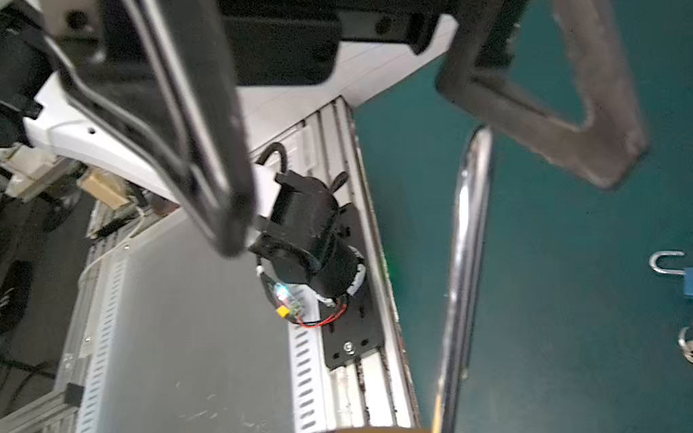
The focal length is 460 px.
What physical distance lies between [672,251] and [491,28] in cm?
33.3

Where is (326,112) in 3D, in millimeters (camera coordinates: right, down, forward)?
(-25, -154, 745)

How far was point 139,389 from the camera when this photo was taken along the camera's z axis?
25.34 inches

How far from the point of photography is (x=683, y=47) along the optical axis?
0.460 metres

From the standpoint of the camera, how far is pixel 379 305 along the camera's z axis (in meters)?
0.494

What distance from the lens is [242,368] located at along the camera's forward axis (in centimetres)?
55.7

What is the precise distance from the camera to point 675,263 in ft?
1.174

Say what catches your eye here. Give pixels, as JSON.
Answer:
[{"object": "raised shackle", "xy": [460, 284]}]

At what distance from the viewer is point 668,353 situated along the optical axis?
0.329m

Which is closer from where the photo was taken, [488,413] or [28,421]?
[488,413]

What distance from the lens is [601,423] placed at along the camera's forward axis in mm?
329

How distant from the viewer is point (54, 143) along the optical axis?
37.7 cm

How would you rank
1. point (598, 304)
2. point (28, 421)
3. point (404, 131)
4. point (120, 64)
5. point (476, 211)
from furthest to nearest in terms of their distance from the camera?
point (28, 421) → point (404, 131) → point (598, 304) → point (120, 64) → point (476, 211)

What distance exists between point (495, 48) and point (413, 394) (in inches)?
13.90

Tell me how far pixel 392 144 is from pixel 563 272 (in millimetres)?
293

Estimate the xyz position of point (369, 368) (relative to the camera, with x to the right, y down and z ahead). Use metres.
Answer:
(0.027, 0.147, 0.463)

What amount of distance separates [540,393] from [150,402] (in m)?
0.498

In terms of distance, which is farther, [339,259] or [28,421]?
[28,421]
